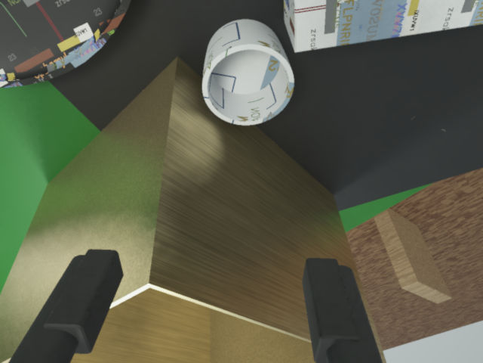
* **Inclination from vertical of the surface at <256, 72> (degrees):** 90
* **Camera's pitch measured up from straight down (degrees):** 48
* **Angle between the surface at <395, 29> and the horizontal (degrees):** 0
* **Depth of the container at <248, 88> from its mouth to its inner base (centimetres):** 3.1
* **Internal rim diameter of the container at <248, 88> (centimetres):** 5.2
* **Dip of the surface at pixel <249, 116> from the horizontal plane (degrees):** 89
